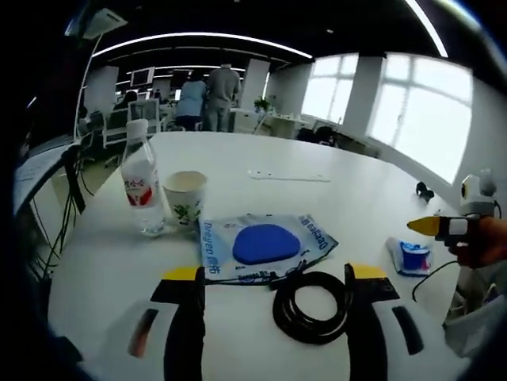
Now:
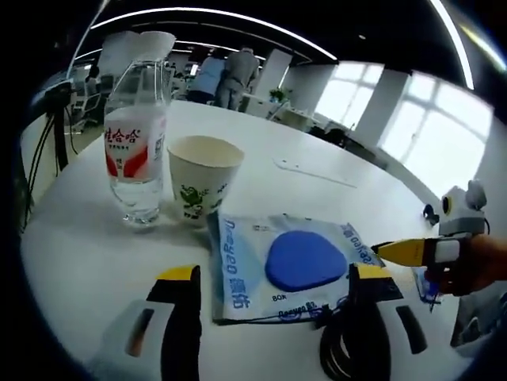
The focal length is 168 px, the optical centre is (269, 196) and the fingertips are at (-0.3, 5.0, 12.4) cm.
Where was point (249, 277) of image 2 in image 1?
[221, 256]
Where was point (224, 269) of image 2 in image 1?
[204, 251]
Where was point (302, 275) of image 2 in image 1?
[259, 254]
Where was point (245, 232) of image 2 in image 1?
[219, 229]
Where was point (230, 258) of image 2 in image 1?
[209, 245]
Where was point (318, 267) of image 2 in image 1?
[273, 247]
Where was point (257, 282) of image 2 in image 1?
[226, 258]
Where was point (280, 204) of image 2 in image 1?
[250, 206]
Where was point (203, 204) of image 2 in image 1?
[189, 214]
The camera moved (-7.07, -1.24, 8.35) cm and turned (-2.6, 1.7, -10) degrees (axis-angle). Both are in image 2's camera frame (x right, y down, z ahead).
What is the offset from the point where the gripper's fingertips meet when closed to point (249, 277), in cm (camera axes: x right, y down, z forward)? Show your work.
Same point in image 1: (221, 256)
Lens distortion: too large to triangulate
Depth ≈ 14.0 cm
Right of the camera ≈ -1.8 cm
Down from the camera ≈ 7.4 cm
From the fingertips = (right, down, depth) - fingertips = (-1.8, 7.4, 14.0) - (-0.3, 5.0, 12.4) = (-1.5, 2.4, 1.6) cm
Would the fingertips close on that exact spot? no
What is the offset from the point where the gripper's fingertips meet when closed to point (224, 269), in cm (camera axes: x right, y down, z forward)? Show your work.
Same point in image 1: (204, 251)
Lens distortion: small
Without the rotation = (204, 251) rotated by (2.6, -1.7, 10) degrees = (191, 231)
Disparity in y = 231 - 269 = -38 px
Pixels from centre = 231 - 196 = 35 px
Depth = (focal length * move down - pixels from centre * move ahead) / disparity = (168 * (-1.24) - 35 * 8.35) / (-38) = (-208.32 - 292.25) / (-38) = -500.57 / (-38) = 13.2 cm
Right of the camera ≈ -3.9 cm
Down from the camera ≈ 6.3 cm
From the fingertips = (right, down, depth) - fingertips = (-3.9, 6.3, 13.2) - (-0.3, 5.0, 12.4) = (-3.6, 1.3, 0.8) cm
Would the fingertips close on that exact spot? maybe
